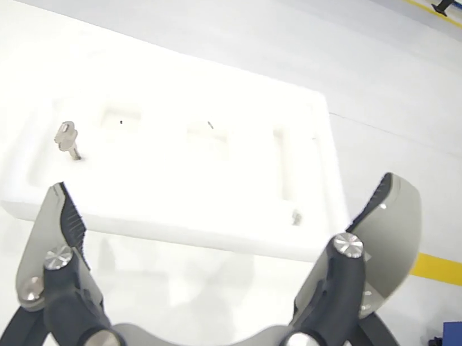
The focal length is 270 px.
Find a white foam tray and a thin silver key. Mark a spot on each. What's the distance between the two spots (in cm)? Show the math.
White foam tray: at (229, 161), depth ~ 24.7 cm
Thin silver key: at (66, 135), depth ~ 19.8 cm
Difference in the image plane ~ 12.6 cm
Depth difference = 24.7 - 19.8 = 4.9 cm
Total distance = sqrt(difference in the image plane**2 + depth difference**2) = sqrt(12.6**2 + 4.9**2) = 13.5 cm
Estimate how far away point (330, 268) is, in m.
0.08
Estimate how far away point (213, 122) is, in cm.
27.0
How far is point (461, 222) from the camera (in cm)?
118.9
